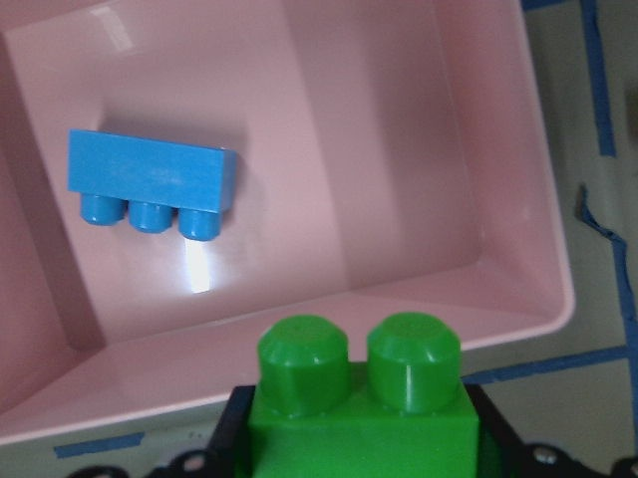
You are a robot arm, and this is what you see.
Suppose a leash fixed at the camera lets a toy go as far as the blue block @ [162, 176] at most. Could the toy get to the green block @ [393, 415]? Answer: yes
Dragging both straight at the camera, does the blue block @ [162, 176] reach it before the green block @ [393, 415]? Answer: no
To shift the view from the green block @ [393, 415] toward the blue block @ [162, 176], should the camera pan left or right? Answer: left
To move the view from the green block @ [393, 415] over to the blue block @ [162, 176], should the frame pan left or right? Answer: left
